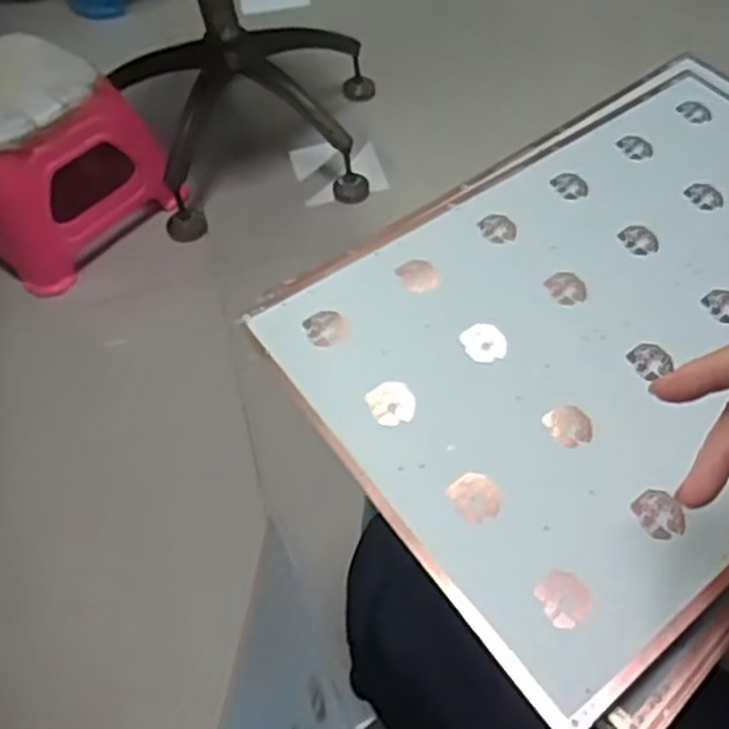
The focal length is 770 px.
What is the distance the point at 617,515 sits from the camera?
0.396 metres

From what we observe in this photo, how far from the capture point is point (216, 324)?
1184 mm

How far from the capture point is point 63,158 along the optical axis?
1060 millimetres

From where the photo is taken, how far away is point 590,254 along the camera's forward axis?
493 millimetres

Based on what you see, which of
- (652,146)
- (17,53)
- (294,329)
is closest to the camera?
(294,329)

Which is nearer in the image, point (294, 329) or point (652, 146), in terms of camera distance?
point (294, 329)

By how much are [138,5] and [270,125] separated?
0.441 m

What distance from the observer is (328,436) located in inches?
17.38

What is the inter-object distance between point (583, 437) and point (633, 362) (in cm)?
6.0

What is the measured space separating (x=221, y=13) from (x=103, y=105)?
21.5cm

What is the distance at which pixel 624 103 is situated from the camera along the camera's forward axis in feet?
1.888

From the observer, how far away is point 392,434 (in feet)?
1.423

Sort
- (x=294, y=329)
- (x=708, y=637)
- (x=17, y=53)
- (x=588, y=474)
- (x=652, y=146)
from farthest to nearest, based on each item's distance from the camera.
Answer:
1. (x=17, y=53)
2. (x=652, y=146)
3. (x=294, y=329)
4. (x=588, y=474)
5. (x=708, y=637)

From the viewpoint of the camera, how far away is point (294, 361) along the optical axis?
1.533 feet

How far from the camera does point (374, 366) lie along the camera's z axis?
18.22 inches

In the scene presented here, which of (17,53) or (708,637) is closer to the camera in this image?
(708,637)

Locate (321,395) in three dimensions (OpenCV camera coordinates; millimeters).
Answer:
(-22, 16, 454)

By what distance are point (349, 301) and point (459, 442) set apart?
0.117 metres

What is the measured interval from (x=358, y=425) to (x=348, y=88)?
3.467ft

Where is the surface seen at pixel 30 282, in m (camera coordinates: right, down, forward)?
(-0.459, -0.121, 1.161)

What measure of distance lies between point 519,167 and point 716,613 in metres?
0.322

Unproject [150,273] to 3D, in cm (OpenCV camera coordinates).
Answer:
(-30.3, -13.7, 117.5)
